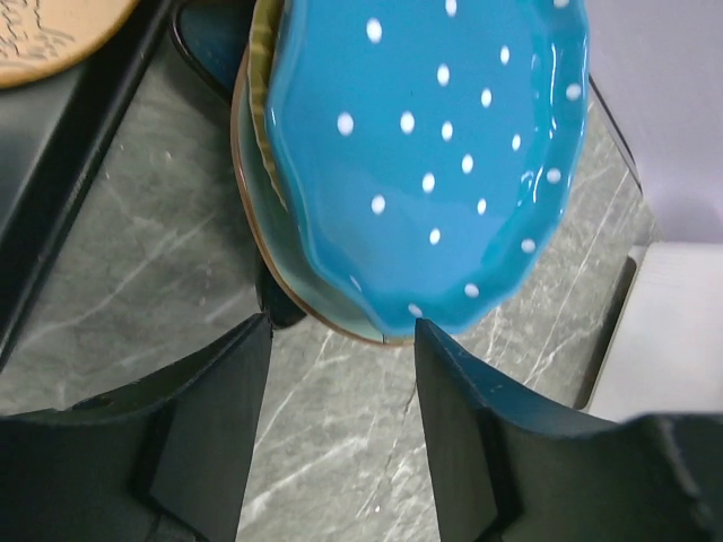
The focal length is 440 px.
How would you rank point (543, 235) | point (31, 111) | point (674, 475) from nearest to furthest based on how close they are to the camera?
point (674, 475) < point (31, 111) < point (543, 235)

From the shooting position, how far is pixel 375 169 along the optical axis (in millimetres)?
182

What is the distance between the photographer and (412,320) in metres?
0.200

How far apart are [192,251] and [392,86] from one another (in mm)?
125

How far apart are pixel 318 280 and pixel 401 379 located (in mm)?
183

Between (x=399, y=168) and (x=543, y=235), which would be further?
(x=543, y=235)

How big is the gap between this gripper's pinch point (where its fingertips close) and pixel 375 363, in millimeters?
183

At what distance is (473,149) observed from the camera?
217mm

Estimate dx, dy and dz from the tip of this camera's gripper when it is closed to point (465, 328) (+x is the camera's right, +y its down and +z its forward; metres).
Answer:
(0.059, 0.010, 0.073)

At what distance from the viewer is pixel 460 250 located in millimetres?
228

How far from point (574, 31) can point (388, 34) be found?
11.9cm

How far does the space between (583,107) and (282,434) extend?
0.862ft

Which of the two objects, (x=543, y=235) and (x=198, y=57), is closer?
(x=198, y=57)

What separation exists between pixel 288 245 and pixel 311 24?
0.264ft

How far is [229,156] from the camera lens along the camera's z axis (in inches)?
8.89

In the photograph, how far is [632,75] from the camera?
45.9 centimetres

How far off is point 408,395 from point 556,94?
9.43 inches

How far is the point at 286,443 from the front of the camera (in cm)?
28.4

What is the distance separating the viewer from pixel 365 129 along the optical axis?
174 mm

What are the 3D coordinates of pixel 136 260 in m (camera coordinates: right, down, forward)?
(-0.105, -0.006, 0.206)

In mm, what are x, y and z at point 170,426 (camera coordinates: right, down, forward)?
(-31, 25, 72)

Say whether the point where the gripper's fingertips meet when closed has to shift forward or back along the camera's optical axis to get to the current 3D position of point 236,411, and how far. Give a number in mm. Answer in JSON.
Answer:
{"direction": "back", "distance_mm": 40}

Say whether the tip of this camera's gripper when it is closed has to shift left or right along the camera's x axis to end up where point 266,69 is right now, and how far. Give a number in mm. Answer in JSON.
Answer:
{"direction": "left", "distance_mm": 25}

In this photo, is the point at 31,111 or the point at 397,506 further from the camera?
the point at 397,506

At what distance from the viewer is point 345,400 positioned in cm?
31.2

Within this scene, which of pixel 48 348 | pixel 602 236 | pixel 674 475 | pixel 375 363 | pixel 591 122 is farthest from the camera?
pixel 602 236

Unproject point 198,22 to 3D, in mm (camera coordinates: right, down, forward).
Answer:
(-62, -97, 169)
